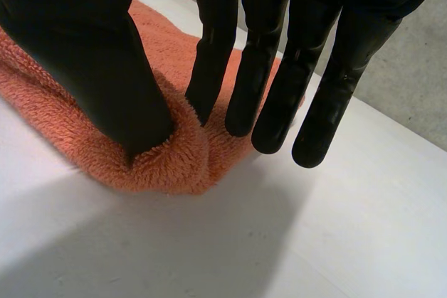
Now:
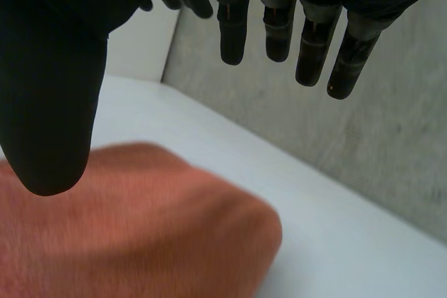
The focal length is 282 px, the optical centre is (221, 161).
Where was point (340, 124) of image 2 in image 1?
out of view
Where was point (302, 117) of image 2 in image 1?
out of view
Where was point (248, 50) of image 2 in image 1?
out of view
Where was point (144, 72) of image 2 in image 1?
out of view
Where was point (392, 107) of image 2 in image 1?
out of view
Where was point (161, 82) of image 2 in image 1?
out of view
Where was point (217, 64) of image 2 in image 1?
out of view
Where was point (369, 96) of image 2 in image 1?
out of view
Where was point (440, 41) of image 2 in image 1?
out of view
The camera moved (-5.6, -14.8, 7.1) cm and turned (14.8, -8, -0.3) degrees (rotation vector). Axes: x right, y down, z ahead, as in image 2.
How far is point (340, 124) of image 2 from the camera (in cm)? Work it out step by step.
Same point in image 1: out of view, so can't triangulate
Depth: about 59.2 cm
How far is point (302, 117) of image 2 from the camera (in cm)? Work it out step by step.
Same point in image 1: out of view, so can't triangulate
Depth: about 64.3 cm
